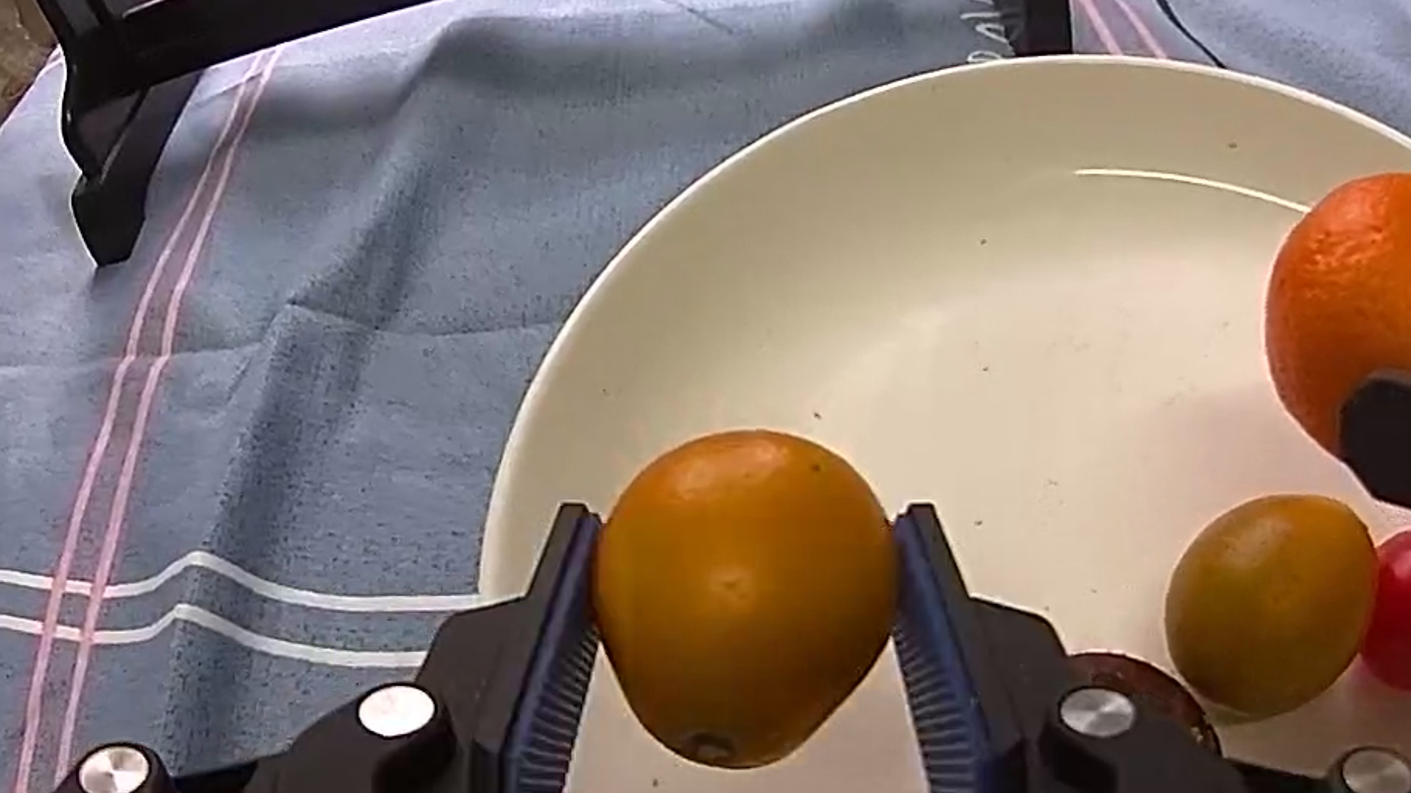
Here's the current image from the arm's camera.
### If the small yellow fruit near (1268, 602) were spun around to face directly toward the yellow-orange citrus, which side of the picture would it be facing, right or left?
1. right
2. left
2. left

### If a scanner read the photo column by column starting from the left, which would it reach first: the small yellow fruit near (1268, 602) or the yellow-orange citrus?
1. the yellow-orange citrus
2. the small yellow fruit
1. the yellow-orange citrus

